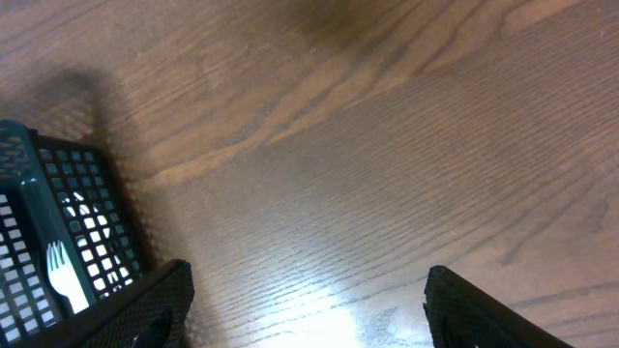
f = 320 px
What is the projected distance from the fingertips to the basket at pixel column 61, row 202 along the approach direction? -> Close to 0.127 meters.
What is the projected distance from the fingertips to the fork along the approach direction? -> Close to 0.162 meters.
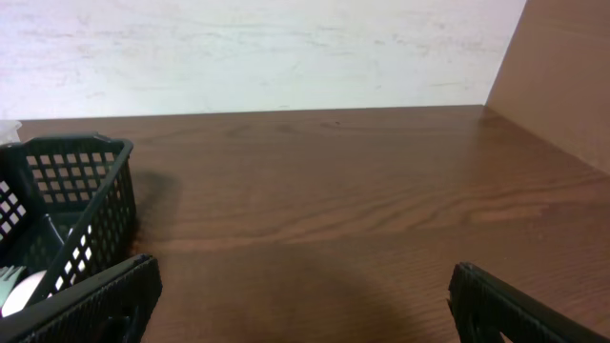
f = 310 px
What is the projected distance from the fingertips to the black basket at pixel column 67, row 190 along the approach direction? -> Close to 0.213 meters.
